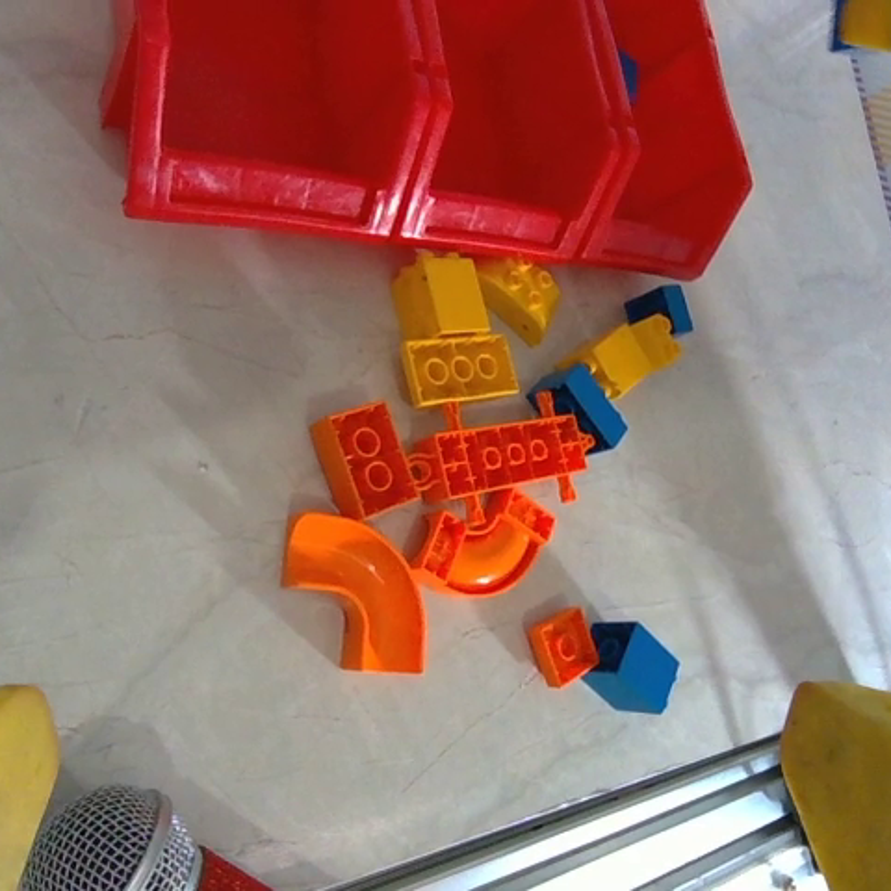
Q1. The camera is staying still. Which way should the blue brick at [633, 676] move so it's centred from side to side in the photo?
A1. Left

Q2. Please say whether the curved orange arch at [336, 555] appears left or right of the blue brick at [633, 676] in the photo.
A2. Left

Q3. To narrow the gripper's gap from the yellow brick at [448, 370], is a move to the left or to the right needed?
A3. Right

